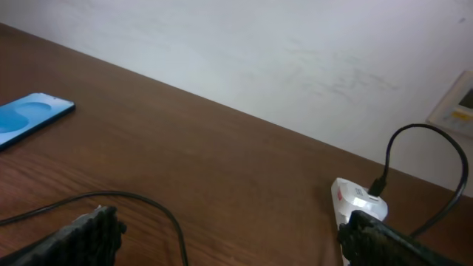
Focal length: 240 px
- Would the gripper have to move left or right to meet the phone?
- Left.
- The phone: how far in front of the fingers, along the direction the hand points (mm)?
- Approximately 279 millimetres.
